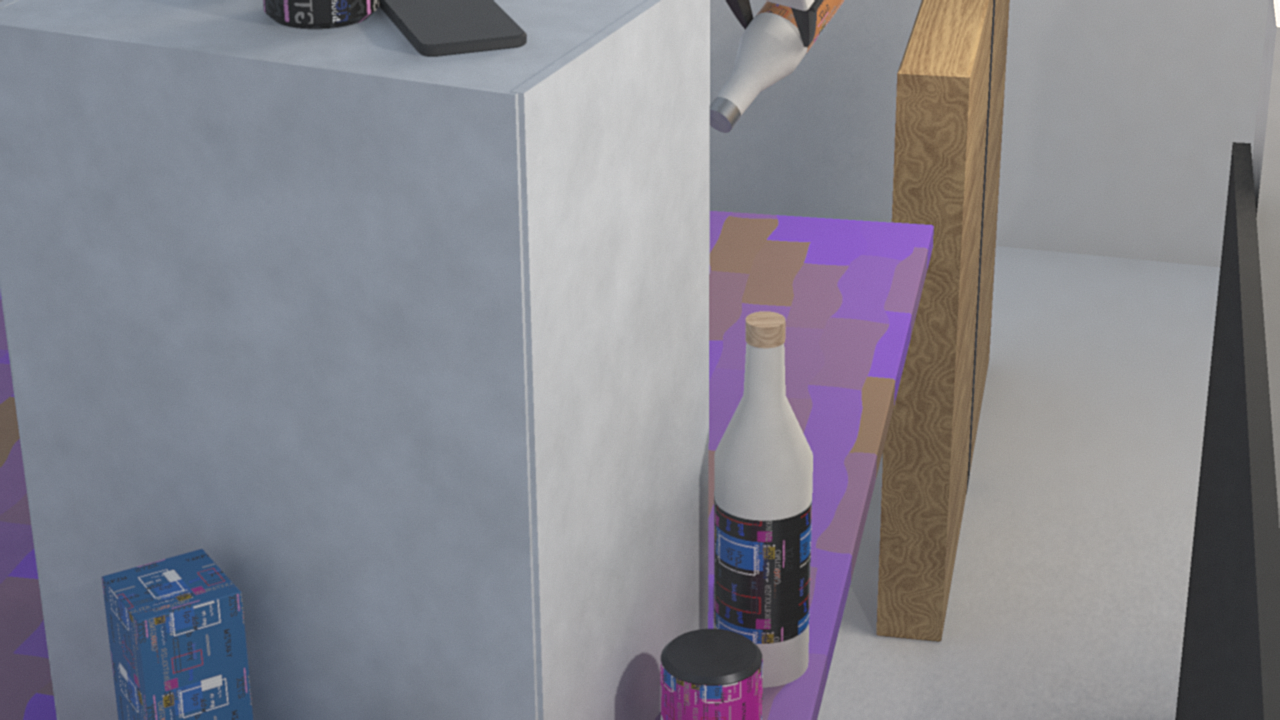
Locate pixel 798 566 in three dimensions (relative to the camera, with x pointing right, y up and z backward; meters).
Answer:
(0.123, -0.160, -1.878)

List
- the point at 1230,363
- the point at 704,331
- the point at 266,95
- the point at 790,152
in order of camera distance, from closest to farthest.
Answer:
the point at 266,95 < the point at 704,331 < the point at 1230,363 < the point at 790,152

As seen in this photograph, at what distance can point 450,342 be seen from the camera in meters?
1.567

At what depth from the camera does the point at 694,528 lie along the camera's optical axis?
74.20 inches

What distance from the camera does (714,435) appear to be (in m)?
2.311

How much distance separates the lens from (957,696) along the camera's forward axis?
10.112 ft

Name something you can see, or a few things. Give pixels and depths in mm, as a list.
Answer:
- bottle (764, 512): 1845 mm

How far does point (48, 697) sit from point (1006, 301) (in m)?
2.582

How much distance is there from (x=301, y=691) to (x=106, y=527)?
0.609 feet

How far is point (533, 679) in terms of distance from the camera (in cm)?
165.0

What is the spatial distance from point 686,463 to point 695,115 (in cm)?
27.4

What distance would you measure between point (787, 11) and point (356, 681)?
33.99 inches

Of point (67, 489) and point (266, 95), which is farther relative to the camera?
point (67, 489)

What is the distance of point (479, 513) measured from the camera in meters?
1.613

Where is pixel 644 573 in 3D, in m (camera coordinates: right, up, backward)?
(0.003, -0.159, -1.800)

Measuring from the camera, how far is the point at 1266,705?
166.9 centimetres

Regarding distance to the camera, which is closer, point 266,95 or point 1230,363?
point 266,95

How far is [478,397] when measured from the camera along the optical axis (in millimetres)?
1575
